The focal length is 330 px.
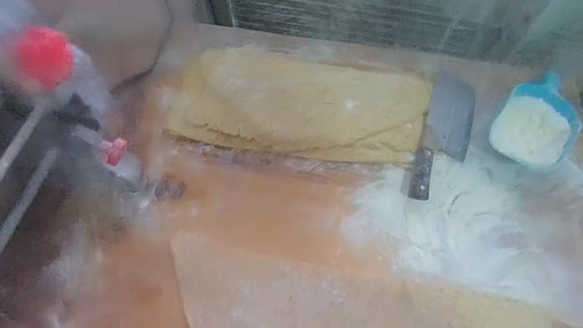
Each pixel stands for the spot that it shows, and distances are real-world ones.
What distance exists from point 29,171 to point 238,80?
349mm

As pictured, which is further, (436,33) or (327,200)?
(436,33)

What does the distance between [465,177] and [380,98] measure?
197 mm

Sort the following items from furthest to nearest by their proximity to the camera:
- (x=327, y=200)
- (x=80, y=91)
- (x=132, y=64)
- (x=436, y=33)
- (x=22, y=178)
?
(x=436, y=33) > (x=132, y=64) > (x=327, y=200) > (x=22, y=178) > (x=80, y=91)

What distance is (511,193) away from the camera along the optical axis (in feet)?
1.83

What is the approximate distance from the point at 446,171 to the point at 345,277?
254 mm

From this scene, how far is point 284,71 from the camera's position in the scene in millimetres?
629

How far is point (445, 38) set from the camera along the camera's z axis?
0.79m

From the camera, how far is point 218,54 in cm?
67.1

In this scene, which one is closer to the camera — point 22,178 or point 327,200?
point 22,178

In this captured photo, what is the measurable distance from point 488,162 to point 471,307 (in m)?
0.25

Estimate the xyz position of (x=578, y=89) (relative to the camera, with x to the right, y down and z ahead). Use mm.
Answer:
(562, -146, 662)

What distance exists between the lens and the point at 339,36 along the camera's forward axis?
832 mm

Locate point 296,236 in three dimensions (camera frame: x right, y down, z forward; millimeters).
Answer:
(7, 112, 507)

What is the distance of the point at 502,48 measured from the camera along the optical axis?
0.76 m

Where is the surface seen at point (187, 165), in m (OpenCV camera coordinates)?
(-0.178, 0.004, 0.573)

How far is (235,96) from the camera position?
0.61 meters

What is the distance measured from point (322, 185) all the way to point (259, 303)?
0.20 m

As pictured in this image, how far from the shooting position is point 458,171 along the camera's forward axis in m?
0.57

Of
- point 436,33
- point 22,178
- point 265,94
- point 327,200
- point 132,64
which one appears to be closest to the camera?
point 22,178

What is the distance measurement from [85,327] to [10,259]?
15.7cm

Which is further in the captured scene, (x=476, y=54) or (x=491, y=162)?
(x=476, y=54)

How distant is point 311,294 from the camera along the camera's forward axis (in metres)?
0.47
